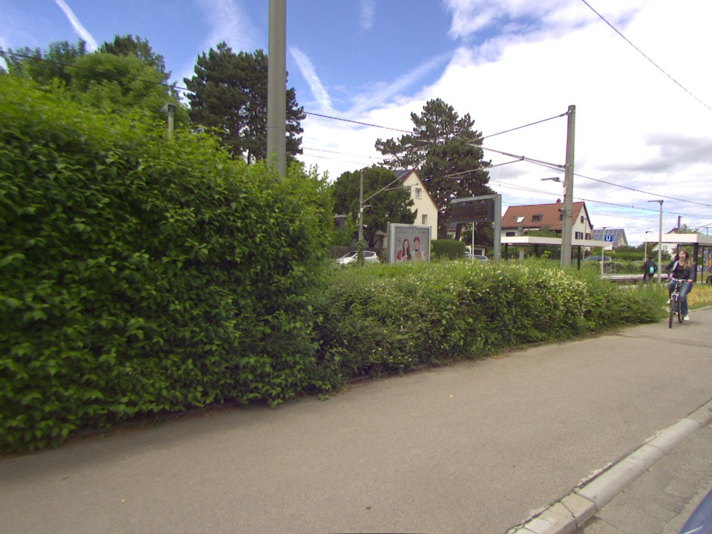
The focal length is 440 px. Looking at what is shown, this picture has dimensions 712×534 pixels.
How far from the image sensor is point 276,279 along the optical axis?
177 inches

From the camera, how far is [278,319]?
4.51 m

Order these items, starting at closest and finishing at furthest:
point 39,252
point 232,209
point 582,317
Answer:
point 39,252 < point 232,209 < point 582,317

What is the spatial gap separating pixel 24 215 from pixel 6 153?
16.4 inches

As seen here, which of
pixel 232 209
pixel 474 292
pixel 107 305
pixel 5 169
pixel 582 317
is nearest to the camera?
pixel 5 169

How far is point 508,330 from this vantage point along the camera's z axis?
716 centimetres

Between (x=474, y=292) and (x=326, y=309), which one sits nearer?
(x=326, y=309)

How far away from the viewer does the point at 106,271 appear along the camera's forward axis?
137 inches

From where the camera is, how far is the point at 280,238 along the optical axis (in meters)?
4.49

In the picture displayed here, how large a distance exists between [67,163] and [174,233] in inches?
34.2

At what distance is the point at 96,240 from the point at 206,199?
2.94 feet

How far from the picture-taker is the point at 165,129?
13.4ft

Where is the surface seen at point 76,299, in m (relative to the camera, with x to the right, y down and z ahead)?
(-2.10, 0.23, 3.44)

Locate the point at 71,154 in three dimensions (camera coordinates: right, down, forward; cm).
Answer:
(-213, -82, 344)

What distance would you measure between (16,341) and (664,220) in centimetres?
2333

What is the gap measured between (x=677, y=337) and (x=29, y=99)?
34.3 ft

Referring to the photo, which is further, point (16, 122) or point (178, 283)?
point (178, 283)

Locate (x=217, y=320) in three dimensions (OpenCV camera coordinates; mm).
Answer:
(-1274, 470, 4160)

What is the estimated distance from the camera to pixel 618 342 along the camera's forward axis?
7841mm

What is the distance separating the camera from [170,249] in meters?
3.79

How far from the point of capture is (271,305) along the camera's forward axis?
4679 mm

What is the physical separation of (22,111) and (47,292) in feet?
4.05

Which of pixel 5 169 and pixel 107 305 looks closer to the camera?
pixel 5 169
